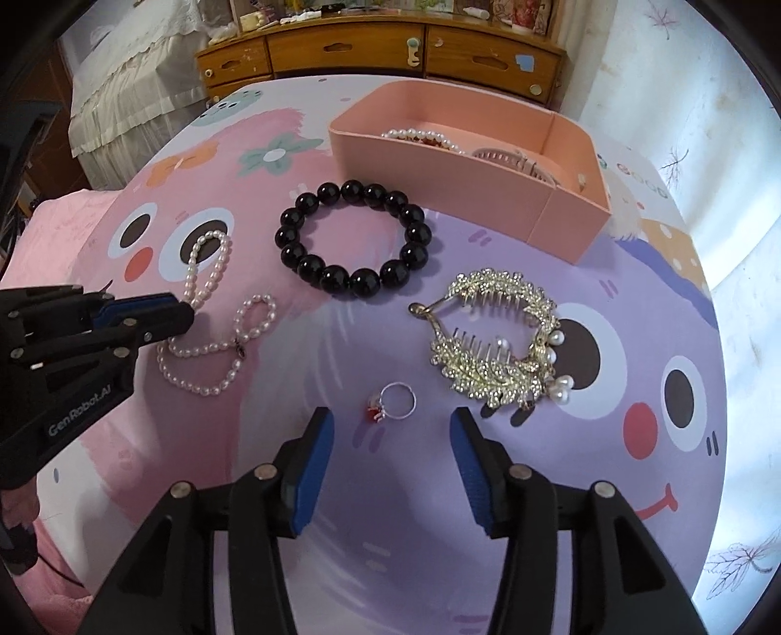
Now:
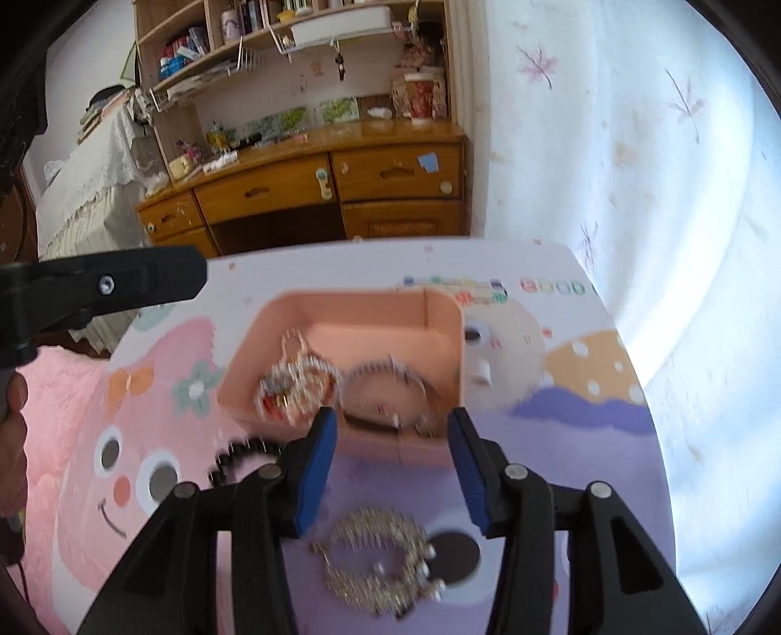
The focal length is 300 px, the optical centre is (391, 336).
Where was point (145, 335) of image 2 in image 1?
[208, 127]
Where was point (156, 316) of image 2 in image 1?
[223, 113]
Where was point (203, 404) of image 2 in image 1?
[282, 164]
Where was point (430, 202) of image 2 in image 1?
[516, 97]
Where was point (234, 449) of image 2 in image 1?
[325, 188]
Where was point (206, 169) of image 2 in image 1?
[284, 21]
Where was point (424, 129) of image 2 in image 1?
[525, 35]
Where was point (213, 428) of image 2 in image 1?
[292, 182]
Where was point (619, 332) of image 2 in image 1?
[693, 241]
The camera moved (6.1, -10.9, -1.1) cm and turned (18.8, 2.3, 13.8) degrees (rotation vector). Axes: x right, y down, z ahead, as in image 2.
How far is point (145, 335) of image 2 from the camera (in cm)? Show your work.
Same point in image 1: (208, 127)
Lens distortion: too large to triangulate
Depth by eye ≈ 32.6 cm
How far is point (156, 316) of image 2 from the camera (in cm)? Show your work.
Same point in image 1: (223, 113)
Lens distortion: too large to triangulate
Depth by eye ≈ 35.2 cm
